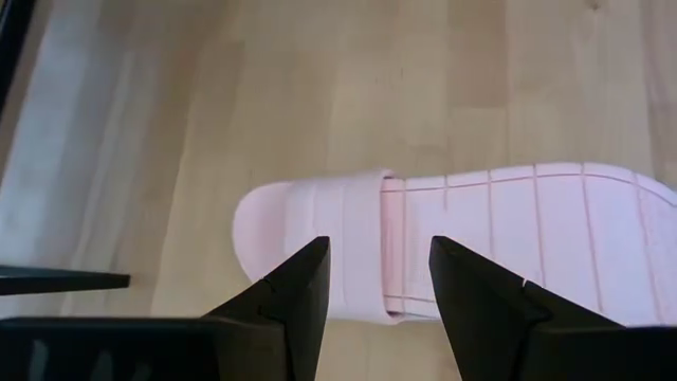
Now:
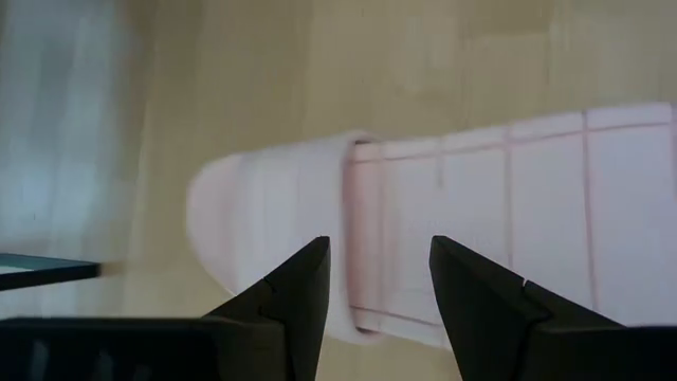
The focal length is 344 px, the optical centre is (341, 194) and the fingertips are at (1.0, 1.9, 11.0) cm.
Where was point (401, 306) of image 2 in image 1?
[421, 293]
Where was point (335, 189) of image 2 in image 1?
[373, 210]
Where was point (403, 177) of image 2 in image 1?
[419, 203]
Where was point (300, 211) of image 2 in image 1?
[345, 226]
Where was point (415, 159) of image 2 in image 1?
[427, 190]
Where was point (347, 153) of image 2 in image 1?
[381, 185]
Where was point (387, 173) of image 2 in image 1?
[407, 199]
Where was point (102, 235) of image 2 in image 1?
[132, 250]
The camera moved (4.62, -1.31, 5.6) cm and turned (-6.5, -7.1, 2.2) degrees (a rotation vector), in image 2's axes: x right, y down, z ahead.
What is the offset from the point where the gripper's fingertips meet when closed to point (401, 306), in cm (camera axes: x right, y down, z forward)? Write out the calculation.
In image 1: (421, 293)
Lens distortion: small
Without the rotation = (421, 293) rotated by (6.5, 7.1, -2.2) degrees = (468, 251)
Parallax in x = 468 - 401 = 67 px
Pixels from centre = 468 - 341 = 127 px
Depth = (focal length · move right - pixels from centre · move ahead) / parallax = (344 · 4.62 - 127 · 5.6) / 67 = (1589.28 - 711.2) / 67 = 878.08 / 67 = 13.1 cm
Right of the camera = (x - centre x) · depth / focal length = (401 - 341) · 13.1 / 344 = 2.3 cm
Down from the camera = (y - centre y) · depth / focal length = (306 - 194) · 13.1 / 344 = 4.3 cm
Offset = (right, down, depth) - fingertips = (2.3, 4.3, 13.1) - (1.0, 1.9, 11.0) = (1.3, 2.4, 2.1) cm
Would the fingertips close on that exact spot? no
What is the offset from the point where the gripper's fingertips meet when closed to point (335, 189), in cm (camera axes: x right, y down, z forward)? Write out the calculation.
In image 1: (373, 210)
Lens distortion: small
Without the rotation = (373, 210) rotated by (6.5, 7.1, -2.2) degrees = (417, 169)
Parallax in x = 417 - 335 = 82 px
Pixels from centre = 417 - 341 = 76 px
Depth = (focal length · move right - pixels from centre · move ahead) / parallax = (344 · 4.62 - 76 · 5.6) / 82 = (1589.28 - 425.6) / 82 = 1163.68 / 82 = 14.2 cm
Right of the camera = (x - centre x) · depth / focal length = (335 - 341) · 14.2 / 344 = -0.2 cm
Down from the camera = (y - centre y) · depth / focal length = (189 - 194) · 14.2 / 344 = -0.2 cm
Offset = (right, down, depth) - fingertips = (-0.2, -0.2, 14.2) - (1.0, 1.9, 11.0) = (-1.2, -2.1, 3.2) cm
Would the fingertips close on that exact spot? no
